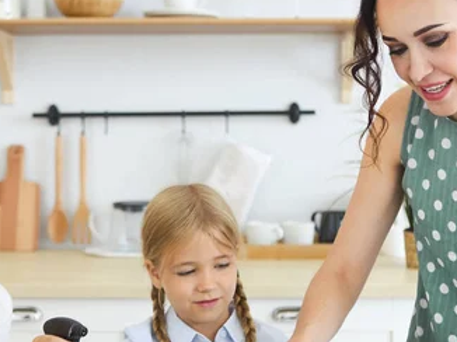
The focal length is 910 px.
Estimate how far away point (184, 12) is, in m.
2.855
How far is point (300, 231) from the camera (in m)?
2.979
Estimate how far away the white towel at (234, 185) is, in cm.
310.4
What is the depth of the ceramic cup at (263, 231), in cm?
297.1
